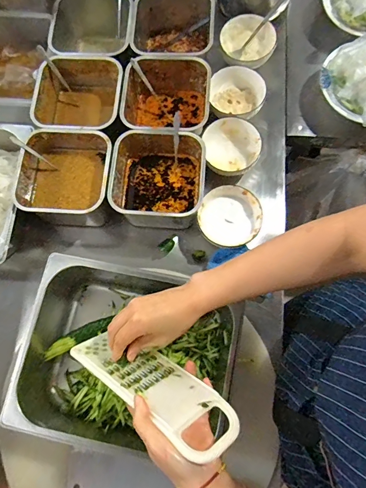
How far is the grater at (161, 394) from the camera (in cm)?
45.2
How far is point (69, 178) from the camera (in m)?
0.60
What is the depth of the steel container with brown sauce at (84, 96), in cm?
69.9
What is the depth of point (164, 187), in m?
0.59
